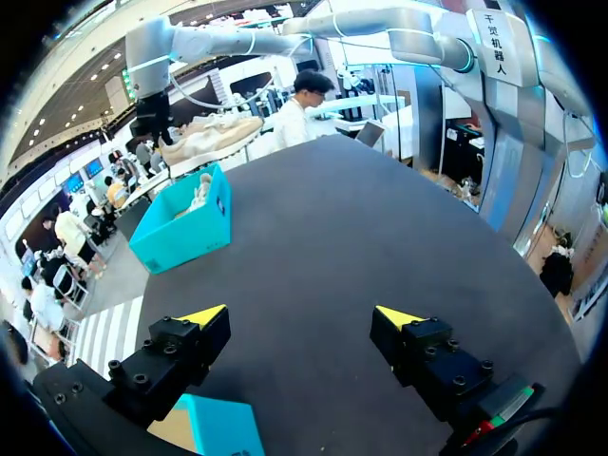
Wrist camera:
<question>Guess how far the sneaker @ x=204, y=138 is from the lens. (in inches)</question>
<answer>15.9 in.</answer>
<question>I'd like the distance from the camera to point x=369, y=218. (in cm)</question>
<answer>48.0 cm.</answer>
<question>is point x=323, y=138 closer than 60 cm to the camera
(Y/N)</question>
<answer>N.</answer>
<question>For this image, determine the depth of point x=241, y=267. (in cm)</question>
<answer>46.0 cm.</answer>
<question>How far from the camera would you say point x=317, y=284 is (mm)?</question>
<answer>380 mm.</answer>
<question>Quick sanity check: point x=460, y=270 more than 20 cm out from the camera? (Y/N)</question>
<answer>Y.</answer>
